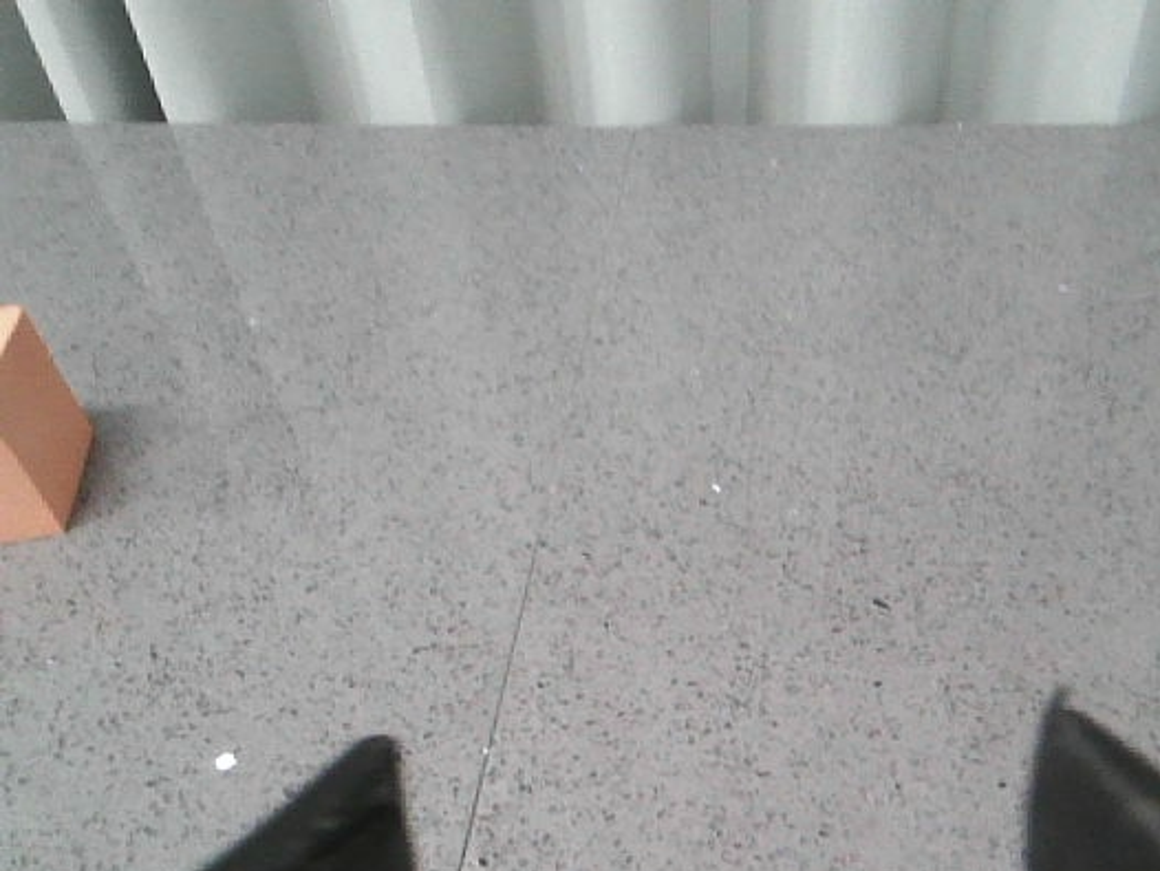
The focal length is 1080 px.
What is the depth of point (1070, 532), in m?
0.392
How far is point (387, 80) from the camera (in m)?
0.634
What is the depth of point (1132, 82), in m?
0.608
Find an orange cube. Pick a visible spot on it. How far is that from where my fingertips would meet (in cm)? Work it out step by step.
Where the fingertips would meet: at (726, 801), depth: about 11.7 cm
Orange cube: at (47, 431), depth: about 40.3 cm
Ahead = object depth - fingertip depth = 40.3 - 11.7 = 28.6 cm
Right of the fingertips: about -24.2 cm
Down from the fingertips: about -5.9 cm
Distance = sqrt(ahead^2 + right^2 + down^2) = sqrt(28.6^2 + (-24.2)^2 + (-5.9)^2) = 37.9 cm
